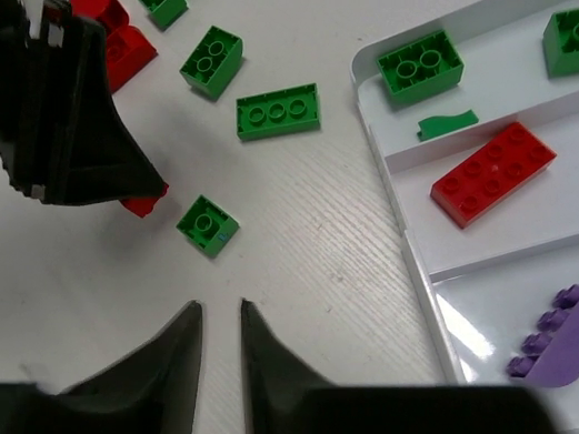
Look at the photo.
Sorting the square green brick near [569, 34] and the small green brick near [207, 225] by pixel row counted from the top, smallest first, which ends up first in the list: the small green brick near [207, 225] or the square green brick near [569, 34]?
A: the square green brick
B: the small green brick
A: the square green brick
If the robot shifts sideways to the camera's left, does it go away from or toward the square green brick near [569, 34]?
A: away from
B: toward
A: away from
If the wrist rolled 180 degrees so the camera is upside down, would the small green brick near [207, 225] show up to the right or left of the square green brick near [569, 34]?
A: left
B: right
B: right
